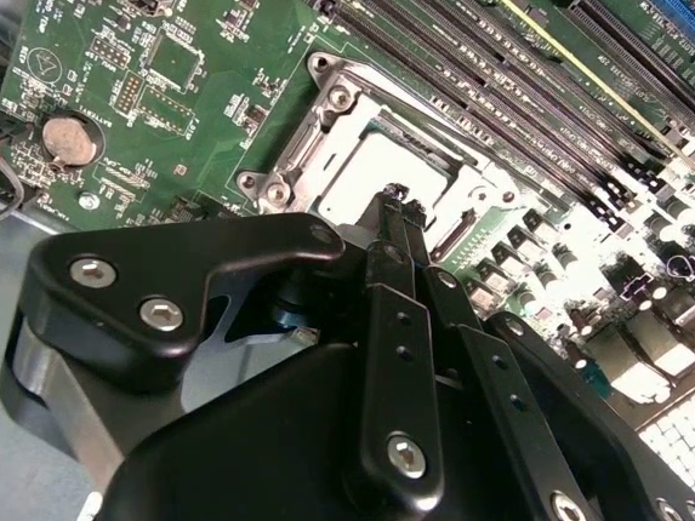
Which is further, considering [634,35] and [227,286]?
[634,35]

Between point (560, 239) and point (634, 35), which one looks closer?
point (634, 35)

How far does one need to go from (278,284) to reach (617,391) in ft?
0.70

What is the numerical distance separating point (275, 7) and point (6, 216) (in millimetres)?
138

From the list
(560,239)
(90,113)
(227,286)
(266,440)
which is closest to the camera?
(266,440)

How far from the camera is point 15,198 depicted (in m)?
0.19

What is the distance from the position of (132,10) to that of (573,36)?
157mm

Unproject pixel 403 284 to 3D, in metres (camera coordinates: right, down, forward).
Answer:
(0.013, 0.005, 0.112)

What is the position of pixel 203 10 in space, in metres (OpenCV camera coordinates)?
(-0.051, -0.088, 0.166)

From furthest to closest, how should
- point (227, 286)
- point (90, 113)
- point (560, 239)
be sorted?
point (560, 239) → point (90, 113) → point (227, 286)

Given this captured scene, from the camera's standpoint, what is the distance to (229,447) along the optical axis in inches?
2.46

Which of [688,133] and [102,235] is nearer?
[102,235]

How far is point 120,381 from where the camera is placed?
0.07 meters

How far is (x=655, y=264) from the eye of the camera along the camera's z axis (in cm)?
21.9

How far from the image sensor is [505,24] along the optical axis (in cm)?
16.5

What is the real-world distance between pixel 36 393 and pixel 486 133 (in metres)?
0.17

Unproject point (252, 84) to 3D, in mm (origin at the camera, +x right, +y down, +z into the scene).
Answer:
(-36, -67, 179)

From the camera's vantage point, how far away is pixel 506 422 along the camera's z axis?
0.08 m

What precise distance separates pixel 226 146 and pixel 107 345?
0.454ft

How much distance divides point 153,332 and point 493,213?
0.17 m

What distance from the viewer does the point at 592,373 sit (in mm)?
249

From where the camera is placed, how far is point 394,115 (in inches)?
7.13

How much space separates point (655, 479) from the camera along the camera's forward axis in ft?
0.28
